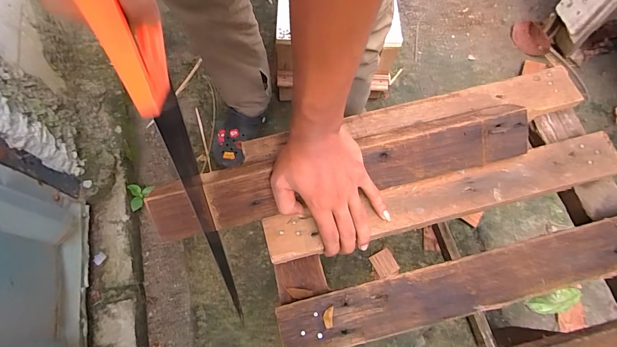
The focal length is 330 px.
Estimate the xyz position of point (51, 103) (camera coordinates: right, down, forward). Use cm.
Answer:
(-57.8, -15.7, 74.9)

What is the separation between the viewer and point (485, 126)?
1.312ft

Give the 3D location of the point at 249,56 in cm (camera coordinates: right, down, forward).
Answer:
(-12.6, -24.8, 70.8)

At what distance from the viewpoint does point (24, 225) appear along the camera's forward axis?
539 millimetres

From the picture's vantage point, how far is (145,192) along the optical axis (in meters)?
0.857

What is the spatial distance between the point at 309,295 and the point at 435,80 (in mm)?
819

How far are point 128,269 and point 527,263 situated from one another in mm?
770

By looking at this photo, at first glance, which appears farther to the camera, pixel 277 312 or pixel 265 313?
pixel 265 313

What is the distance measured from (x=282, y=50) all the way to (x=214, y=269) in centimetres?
55.2

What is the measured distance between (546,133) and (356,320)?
1.203 feet

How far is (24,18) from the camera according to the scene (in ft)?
2.451

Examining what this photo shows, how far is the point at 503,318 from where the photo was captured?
0.786 meters

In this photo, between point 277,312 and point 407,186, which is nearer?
point 277,312

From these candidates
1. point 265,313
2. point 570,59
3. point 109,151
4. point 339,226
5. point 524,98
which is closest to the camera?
point 339,226

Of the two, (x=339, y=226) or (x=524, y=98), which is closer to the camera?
(x=339, y=226)

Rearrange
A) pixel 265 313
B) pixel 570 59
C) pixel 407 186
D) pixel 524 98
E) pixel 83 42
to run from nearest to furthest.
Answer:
pixel 407 186 < pixel 524 98 < pixel 265 313 < pixel 83 42 < pixel 570 59

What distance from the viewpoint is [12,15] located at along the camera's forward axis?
2.324 ft

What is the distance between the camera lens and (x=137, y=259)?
795 mm

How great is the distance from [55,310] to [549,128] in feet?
2.860

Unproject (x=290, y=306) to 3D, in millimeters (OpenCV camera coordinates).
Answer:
(-20, 150, 375)

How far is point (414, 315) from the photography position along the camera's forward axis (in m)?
0.367

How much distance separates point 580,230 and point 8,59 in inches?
39.18

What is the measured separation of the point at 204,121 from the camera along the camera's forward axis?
0.940m
